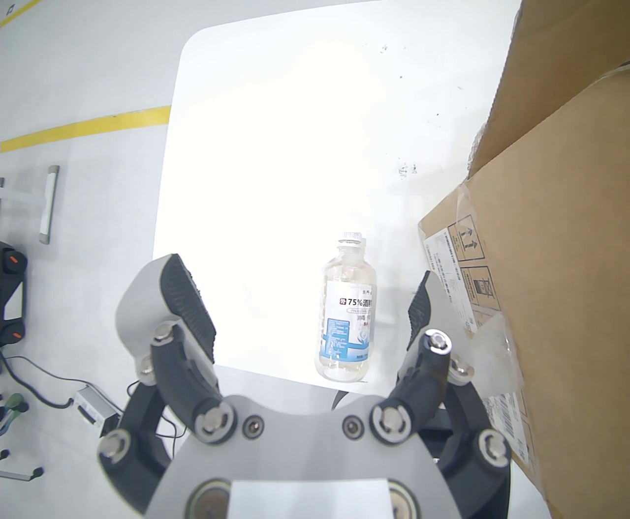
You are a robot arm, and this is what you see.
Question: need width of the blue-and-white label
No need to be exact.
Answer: Approximately 5 cm.

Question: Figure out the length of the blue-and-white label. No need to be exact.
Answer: Roughly 9 cm at its longest.

